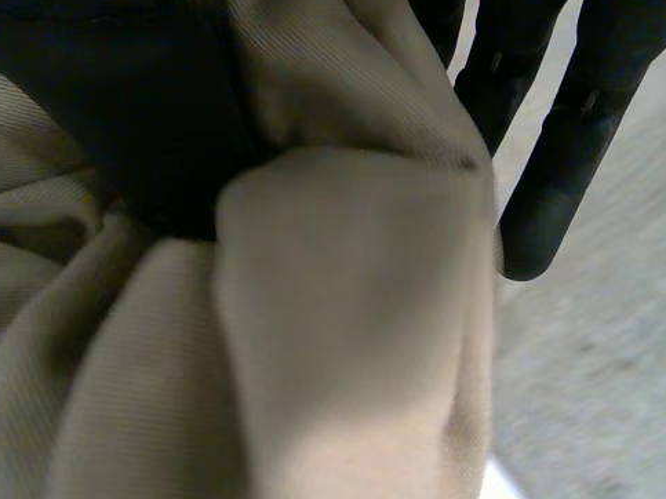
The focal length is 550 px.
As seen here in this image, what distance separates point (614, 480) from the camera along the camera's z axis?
0.500 m

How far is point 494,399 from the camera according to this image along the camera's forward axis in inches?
22.57

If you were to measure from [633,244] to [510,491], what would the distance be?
0.918 feet

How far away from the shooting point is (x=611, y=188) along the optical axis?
0.572 meters

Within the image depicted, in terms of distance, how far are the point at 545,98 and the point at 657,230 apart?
201 mm

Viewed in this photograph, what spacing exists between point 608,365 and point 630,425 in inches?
2.32

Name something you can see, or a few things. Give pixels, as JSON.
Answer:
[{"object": "fabric", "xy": [333, 393]}]

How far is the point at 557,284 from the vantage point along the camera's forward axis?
1.879ft

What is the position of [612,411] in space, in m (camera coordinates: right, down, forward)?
(0.275, 0.159, 0.516)

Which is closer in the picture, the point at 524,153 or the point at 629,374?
the point at 629,374

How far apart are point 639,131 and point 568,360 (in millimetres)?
259

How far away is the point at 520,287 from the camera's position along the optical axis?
1.941 ft

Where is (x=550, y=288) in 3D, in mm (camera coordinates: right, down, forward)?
(235, 42, 575)

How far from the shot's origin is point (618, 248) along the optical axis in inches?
21.77

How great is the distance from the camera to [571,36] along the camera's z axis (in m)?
0.637

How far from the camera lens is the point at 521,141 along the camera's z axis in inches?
24.97
